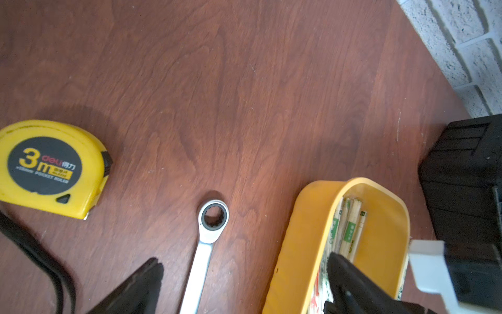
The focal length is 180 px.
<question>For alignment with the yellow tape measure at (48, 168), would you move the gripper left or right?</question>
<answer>My answer: left.</answer>
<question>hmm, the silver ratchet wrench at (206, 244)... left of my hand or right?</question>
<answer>Hmm, left.</answer>
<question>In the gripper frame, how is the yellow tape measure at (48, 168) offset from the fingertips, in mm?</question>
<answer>Measured from the fingertips in gripper coordinates, the yellow tape measure at (48, 168) lies 126 mm left, 33 mm up and 34 mm forward.</answer>
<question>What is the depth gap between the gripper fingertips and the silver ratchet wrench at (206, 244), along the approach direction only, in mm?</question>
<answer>The silver ratchet wrench at (206, 244) is 58 mm ahead.</answer>
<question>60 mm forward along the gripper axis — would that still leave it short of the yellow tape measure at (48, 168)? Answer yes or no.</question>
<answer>no</answer>
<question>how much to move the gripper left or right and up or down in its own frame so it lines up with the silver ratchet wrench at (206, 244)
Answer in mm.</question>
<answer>In the tool frame, pointing the fingers straight at the silver ratchet wrench at (206, 244) calls for a shift of 42 mm left and 62 mm down.</answer>
